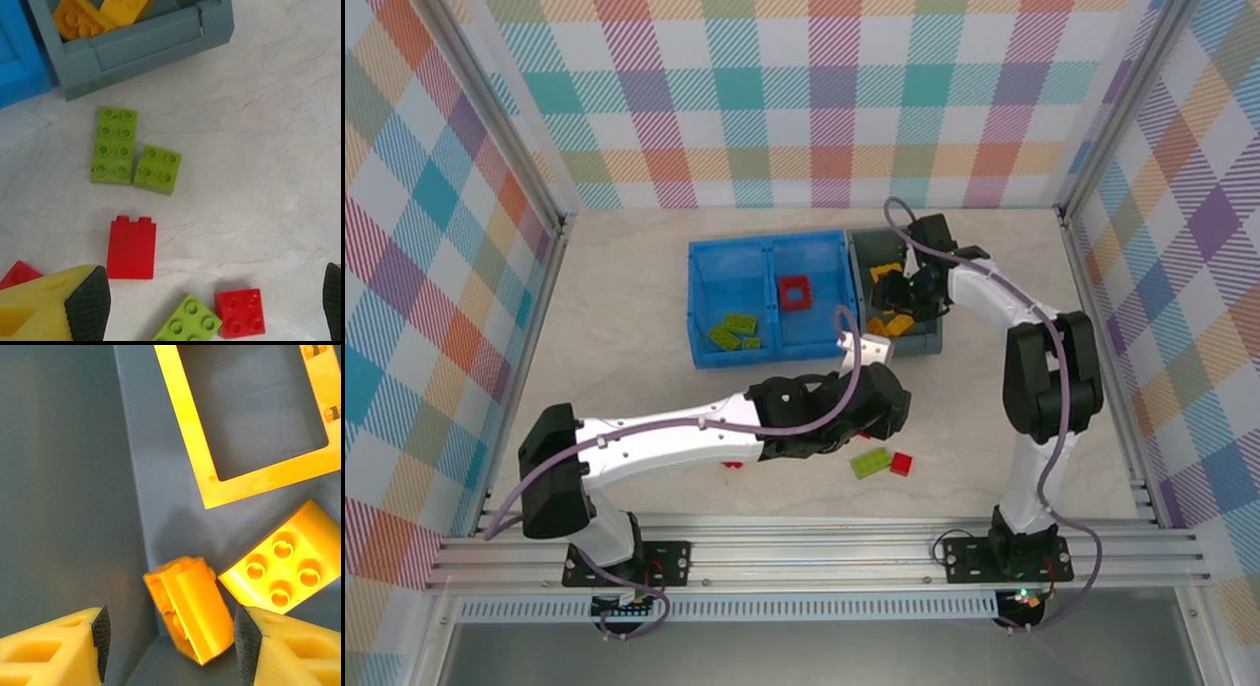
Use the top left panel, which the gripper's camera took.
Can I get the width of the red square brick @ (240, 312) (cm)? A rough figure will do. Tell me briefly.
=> About 3 cm.
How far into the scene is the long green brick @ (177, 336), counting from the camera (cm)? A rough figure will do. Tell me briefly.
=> 24 cm, roughly.
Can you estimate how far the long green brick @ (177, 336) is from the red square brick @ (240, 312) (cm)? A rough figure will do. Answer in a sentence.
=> It comes to 5 cm.
